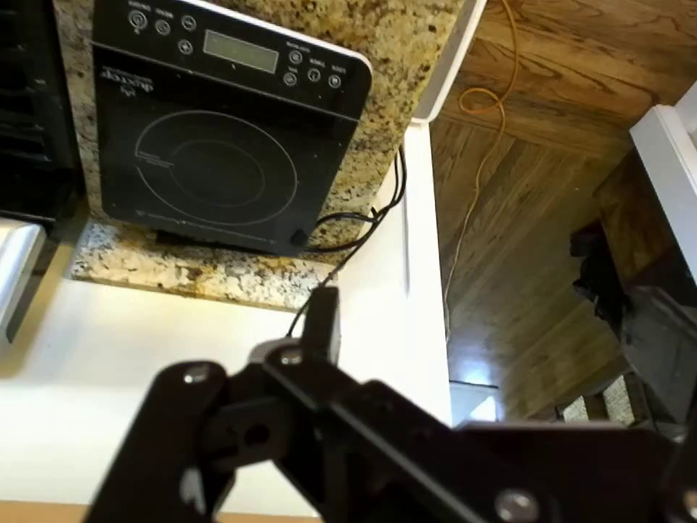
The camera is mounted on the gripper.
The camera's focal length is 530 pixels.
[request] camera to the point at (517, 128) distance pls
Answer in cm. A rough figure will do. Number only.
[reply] 189
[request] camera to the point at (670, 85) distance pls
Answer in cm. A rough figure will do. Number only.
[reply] 171
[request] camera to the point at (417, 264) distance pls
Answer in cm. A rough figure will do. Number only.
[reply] 106
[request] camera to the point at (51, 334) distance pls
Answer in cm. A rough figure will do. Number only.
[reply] 80
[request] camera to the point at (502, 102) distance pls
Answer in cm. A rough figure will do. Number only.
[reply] 179
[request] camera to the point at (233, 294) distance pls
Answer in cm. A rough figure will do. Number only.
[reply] 90
